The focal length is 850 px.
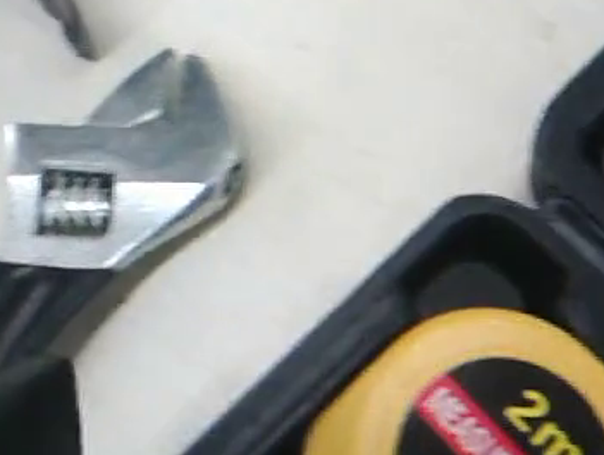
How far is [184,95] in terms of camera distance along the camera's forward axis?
20.0cm

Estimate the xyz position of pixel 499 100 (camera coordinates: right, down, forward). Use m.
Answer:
(0.047, -0.030, 0.198)

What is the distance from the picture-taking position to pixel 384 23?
205mm

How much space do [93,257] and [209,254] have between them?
2.4cm

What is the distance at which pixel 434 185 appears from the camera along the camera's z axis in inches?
7.58

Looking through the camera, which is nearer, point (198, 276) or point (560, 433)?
point (560, 433)

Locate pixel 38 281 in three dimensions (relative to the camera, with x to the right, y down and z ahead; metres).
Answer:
(-0.055, 0.011, 0.188)

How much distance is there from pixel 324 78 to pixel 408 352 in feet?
0.252

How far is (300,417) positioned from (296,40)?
0.310 ft

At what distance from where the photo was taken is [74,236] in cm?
19.1

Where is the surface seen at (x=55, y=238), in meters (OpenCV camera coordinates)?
(-0.053, 0.002, 0.191)

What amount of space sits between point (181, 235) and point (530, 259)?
0.077m

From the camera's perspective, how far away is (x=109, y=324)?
0.187 metres

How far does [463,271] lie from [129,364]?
7.3cm

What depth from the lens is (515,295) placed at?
0.164 metres

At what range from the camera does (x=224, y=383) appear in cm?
18.2

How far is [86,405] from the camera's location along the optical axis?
0.182m

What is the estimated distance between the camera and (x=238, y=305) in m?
0.187

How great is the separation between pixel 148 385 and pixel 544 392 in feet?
0.269

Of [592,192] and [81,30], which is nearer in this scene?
[592,192]

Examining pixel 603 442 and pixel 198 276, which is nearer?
pixel 603 442
